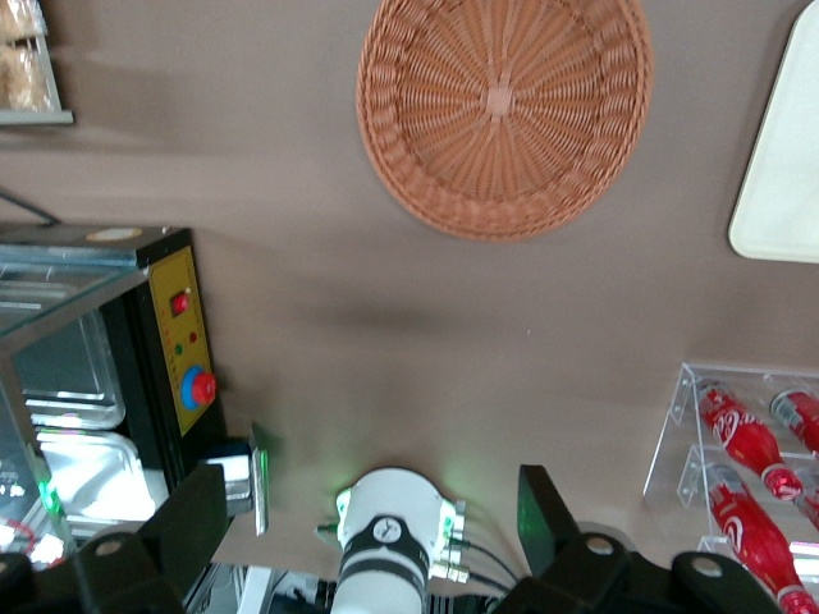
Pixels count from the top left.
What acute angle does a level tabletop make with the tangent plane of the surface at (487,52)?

Roughly 1°

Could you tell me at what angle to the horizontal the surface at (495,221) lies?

Roughly 55°

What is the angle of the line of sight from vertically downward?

Roughly 23°

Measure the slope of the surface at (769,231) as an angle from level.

Roughly 2°

